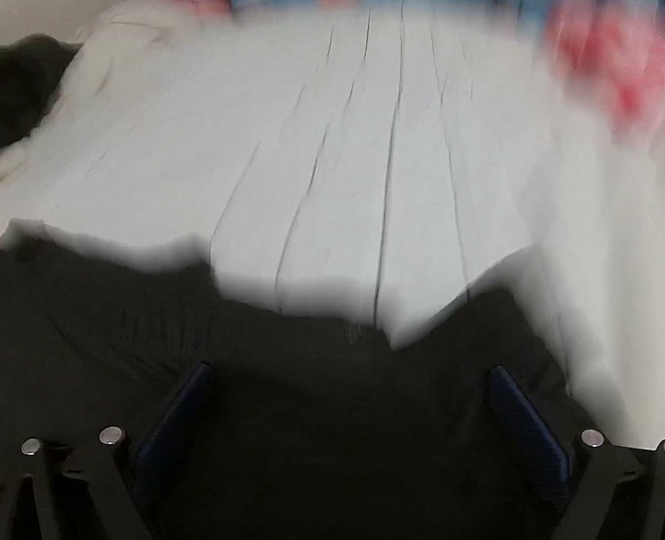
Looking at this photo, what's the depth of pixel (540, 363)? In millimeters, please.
Depth: 152 millimeters.
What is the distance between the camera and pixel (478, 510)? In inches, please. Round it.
Its depth is about 4 inches.
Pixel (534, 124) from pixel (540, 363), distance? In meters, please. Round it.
roughly 0.35 meters
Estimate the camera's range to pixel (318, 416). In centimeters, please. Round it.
I'd say 14 centimeters.
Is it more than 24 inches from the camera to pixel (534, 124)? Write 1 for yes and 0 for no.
0
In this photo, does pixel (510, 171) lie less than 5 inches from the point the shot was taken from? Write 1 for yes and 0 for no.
0
